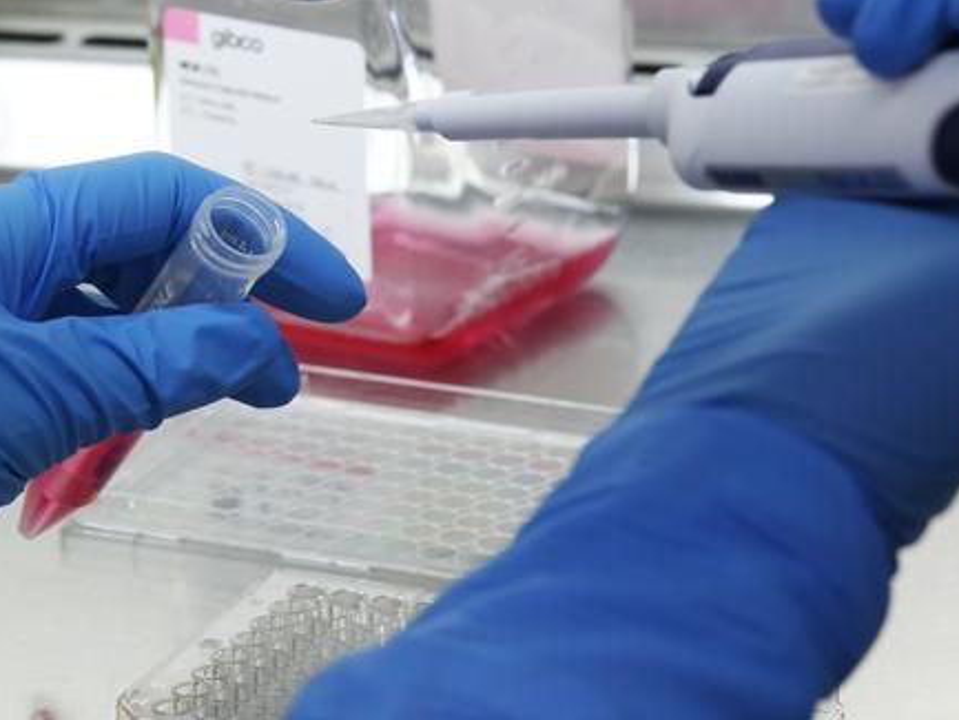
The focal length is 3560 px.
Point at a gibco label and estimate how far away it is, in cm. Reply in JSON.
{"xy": [271, 116], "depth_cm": 76.2}
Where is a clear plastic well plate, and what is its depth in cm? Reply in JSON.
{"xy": [348, 475], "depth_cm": 73.8}
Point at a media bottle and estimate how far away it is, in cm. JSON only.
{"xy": [388, 16], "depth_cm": 76.1}
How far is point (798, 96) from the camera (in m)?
0.543
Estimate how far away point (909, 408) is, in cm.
53.8
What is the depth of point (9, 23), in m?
0.925
